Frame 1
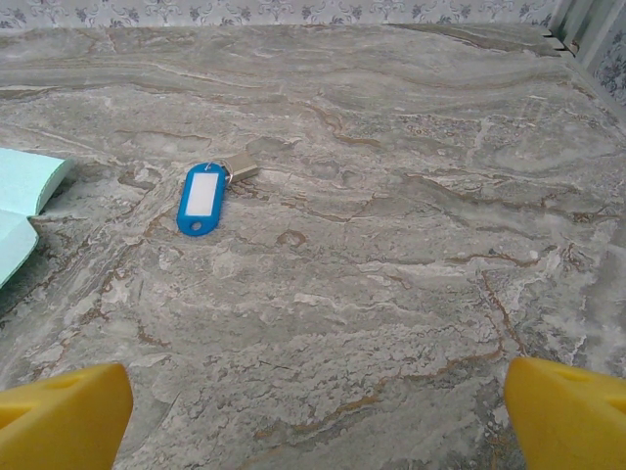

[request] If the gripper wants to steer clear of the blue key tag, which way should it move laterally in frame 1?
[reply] right
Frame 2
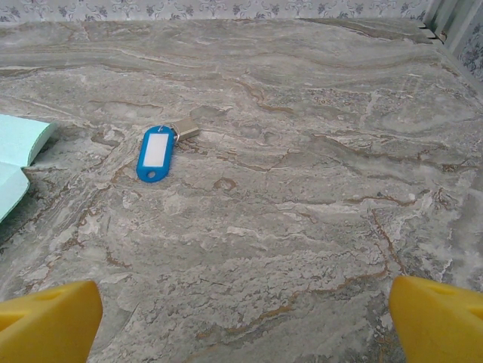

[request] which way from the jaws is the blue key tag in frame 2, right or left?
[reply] left
